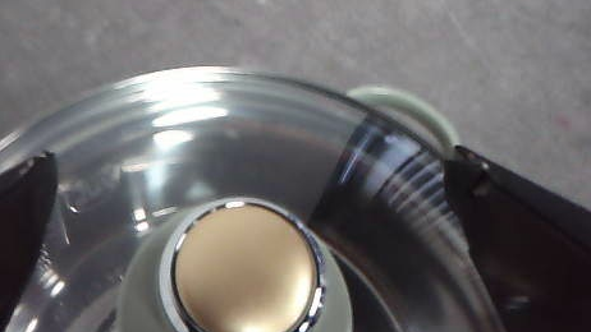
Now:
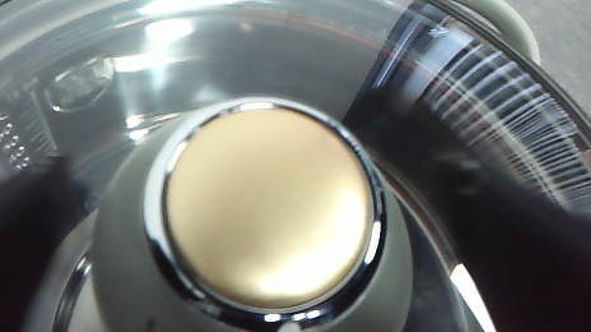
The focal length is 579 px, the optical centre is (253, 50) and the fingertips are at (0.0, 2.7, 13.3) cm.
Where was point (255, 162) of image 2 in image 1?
[236, 246]
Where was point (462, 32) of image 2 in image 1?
[409, 142]
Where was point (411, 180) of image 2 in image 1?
[372, 264]
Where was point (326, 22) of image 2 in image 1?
[293, 132]
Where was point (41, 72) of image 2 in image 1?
[63, 179]
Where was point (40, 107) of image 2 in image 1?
[59, 209]
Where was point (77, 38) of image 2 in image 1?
[93, 150]
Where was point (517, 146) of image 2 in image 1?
[457, 238]
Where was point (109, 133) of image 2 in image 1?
[116, 226]
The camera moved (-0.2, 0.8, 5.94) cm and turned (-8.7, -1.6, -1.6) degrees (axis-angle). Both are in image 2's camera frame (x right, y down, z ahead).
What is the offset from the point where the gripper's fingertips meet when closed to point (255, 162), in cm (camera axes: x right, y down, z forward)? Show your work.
Same point in image 1: (236, 246)
Lens distortion: small, but the shift is too small to rely on once the turn is undone
Estimated depth ≈ 11.5 cm
Right of the camera = (x - centre x) · depth / focal length = (255 - 253) · 11.5 / 579 = 0.0 cm
Down from the camera = (y - centre y) · depth / focal length = (162 - 50) · 11.5 / 579 = 2.2 cm
From the fingertips = (right, down, depth) - fingertips = (0.0, 2.2, 11.5) - (0.0, 2.7, 13.3) = (0.0, -0.5, -1.8) cm
Would closing now pinch that exact spot? maybe
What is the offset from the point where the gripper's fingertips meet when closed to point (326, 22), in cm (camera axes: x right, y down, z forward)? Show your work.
Same point in image 1: (293, 132)
Lens distortion: small
With the camera's turn undone = (293, 132) rotated by (8.7, 1.6, 1.6) degrees = (308, 45)
Shift in y = 45 - 22 = 23 px
Pixels from centre = 45 - 50 = -5 px
Depth = (focal length · move down - pixels from centre · move ahead) / shift = (579 · 0.8 - (-5) · 5.94) / 23 = (463.2 - (-29.7)) / 23 = 492.9 / 23 = 21.4 cm
Right of the camera = (x - centre x) · depth / focal length = (326 - 253) · 21.4 / 579 = 2.7 cm
Down from the camera = (y - centre y) · depth / focal length = (22 - 50) · 21.4 / 579 = -1.0 cm
From the fingertips = (right, down, depth) - fingertips = (2.7, -1.0, 21.4) - (0.0, 2.7, 13.3) = (2.7, -3.7, 8.1) cm
Would closing now pinch that exact spot? no
